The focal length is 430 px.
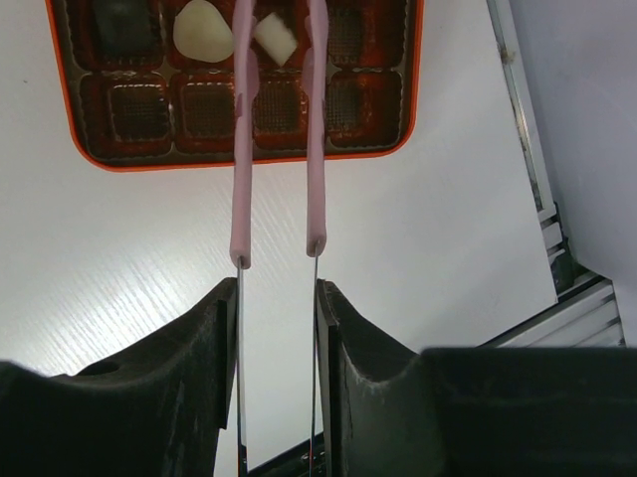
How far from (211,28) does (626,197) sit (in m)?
0.323

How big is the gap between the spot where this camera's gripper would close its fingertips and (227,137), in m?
0.122

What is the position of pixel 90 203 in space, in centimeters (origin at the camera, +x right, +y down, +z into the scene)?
(-14.7, -2.3, 26.9)

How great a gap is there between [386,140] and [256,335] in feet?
0.577

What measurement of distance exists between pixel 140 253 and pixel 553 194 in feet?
1.142

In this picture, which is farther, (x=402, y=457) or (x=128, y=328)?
(x=128, y=328)

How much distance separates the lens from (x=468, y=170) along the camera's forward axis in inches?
13.22

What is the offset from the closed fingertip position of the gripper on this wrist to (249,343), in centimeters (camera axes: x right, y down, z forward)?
(-4.0, 6.3, 18.4)

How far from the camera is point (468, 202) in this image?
1.130 feet

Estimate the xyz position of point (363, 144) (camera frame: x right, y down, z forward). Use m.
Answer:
(0.027, -0.056, 0.260)

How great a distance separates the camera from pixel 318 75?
0.574ft

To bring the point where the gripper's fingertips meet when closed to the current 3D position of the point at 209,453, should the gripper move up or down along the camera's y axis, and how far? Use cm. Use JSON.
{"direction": "down", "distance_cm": 2.9}

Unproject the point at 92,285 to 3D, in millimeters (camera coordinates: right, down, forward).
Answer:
(-155, 32, 286)

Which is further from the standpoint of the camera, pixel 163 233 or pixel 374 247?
pixel 374 247

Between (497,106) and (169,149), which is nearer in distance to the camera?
(169,149)

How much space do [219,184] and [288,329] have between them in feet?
0.415

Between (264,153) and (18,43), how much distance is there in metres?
0.153

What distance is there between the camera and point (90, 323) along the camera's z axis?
0.294m

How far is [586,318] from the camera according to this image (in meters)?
0.418

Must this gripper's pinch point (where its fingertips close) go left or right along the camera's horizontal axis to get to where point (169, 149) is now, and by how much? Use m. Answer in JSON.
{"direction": "left", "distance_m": 0.063}

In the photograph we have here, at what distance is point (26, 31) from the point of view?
230 mm

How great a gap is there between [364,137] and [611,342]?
1.144 ft

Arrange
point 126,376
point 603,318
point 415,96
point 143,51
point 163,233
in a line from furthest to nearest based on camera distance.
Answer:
point 603,318, point 163,233, point 415,96, point 143,51, point 126,376

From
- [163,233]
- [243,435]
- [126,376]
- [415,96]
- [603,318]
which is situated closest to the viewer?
[126,376]

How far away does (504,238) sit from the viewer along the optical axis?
1.197 ft

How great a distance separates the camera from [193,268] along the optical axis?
0.302m

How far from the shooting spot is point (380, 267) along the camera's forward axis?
34.3 centimetres
